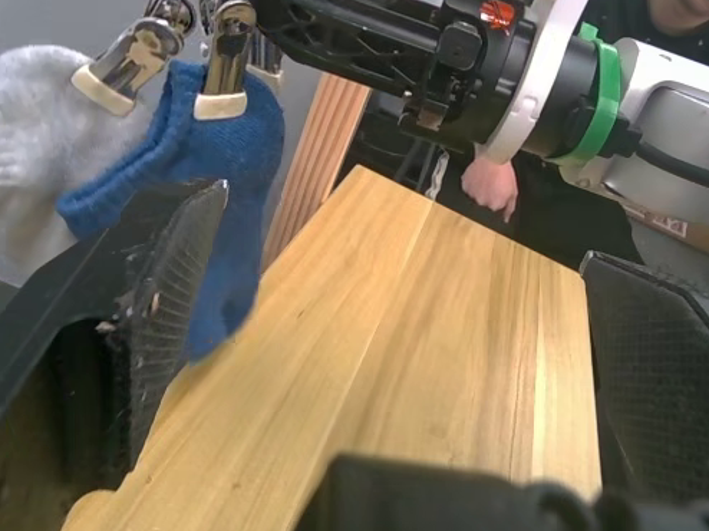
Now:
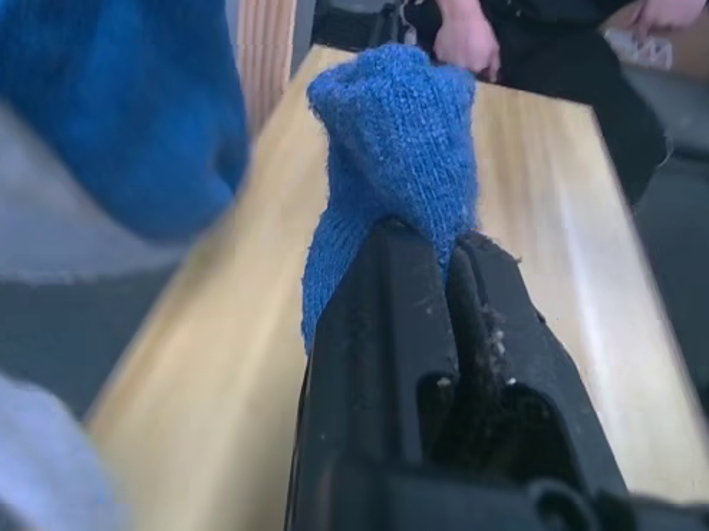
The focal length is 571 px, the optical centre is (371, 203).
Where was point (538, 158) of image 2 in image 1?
[528, 315]
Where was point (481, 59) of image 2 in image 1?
[500, 199]
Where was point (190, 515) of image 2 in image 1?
out of view
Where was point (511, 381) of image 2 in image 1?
on the gripper
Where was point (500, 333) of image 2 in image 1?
on the gripper
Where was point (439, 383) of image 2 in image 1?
on the gripper
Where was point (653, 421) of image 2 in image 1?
out of view
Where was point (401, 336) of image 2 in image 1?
on the gripper
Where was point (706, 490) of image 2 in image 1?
out of view
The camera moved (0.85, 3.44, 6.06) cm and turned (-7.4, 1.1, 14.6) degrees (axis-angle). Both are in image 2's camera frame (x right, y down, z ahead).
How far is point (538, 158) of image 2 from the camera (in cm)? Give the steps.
Same point in image 1: (528, 315)
Lens distortion: small
Corrected for the turn = (528, 315) rotated by (7.4, -1.1, -14.6) degrees = (528, 200)
Disparity in y = 200 − 158 = 42 px
Pixels from centre = 200 − 203 = -3 px
Depth = (focal length × move down − pixels from centre × move ahead) ÷ disparity = (571 × 3.44 − (-3) × 6.06) ÷ 42 = (1964.24 − (-18.18)) ÷ 42 = 1982.42 ÷ 42 = 47.2 cm
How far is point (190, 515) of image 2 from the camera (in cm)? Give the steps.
Same point in image 1: out of view, so can't triangulate
Estimated depth ≈ 24.4 cm
